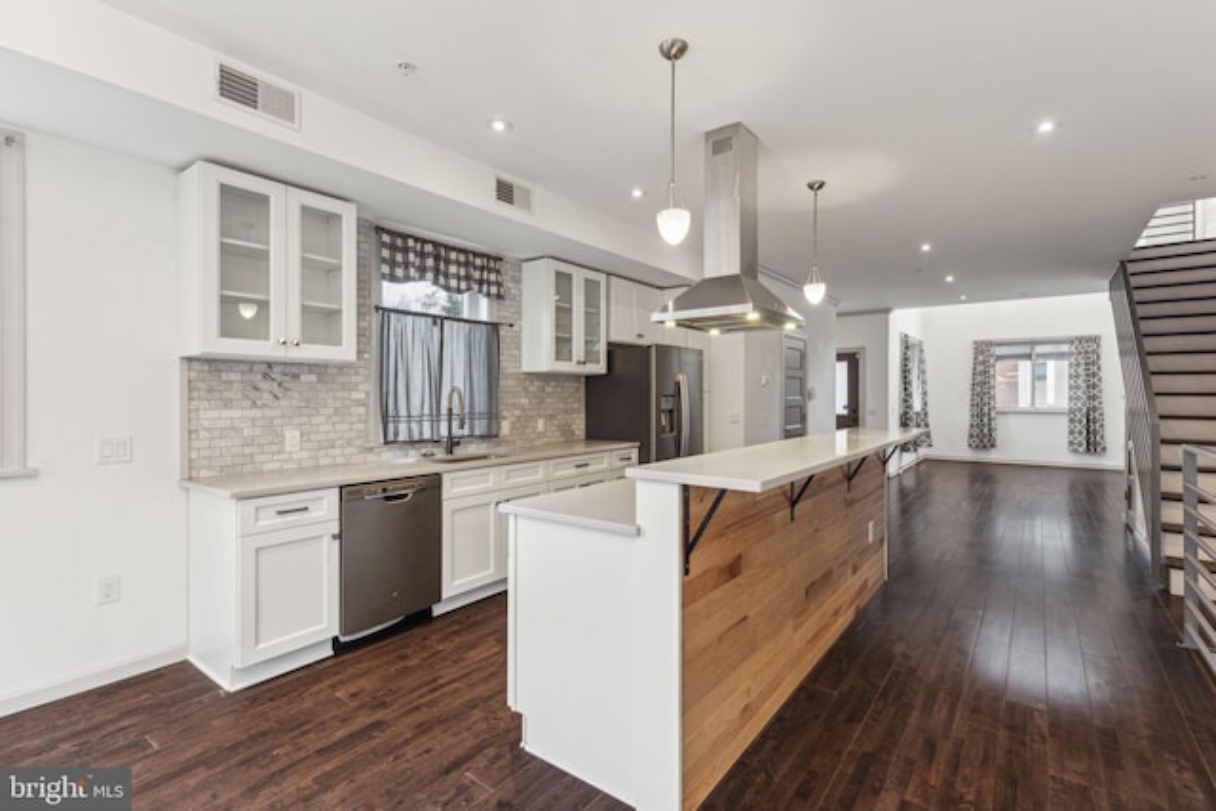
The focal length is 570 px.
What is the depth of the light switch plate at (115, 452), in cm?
264.8
